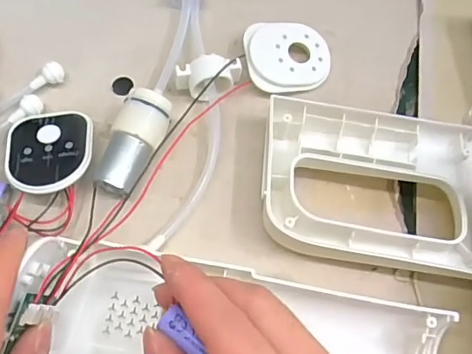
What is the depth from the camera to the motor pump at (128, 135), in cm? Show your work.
Edge pixels: (158, 92), (108, 191)
True span parallel to the image plane: about 6.5 cm
Span in the image = sqrt((158 - 108)^2 + (191 - 92)^2) = 111 px
Focal length: about 490 px
Depth = focal length * true span / span in the image = 490 * 6.5 / 111 = 28.7 cm
